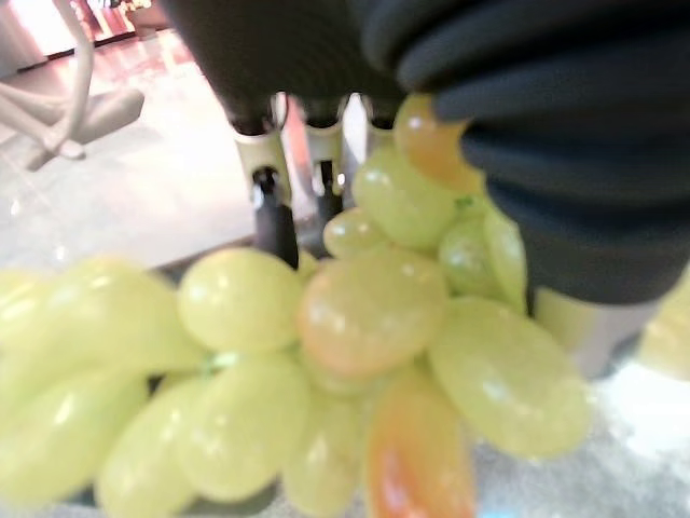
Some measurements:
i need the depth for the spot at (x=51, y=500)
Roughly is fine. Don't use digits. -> seven centimetres
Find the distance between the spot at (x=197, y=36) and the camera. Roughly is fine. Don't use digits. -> seven centimetres
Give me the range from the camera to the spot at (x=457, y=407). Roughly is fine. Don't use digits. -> eight centimetres
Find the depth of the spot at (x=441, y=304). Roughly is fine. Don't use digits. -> eight centimetres
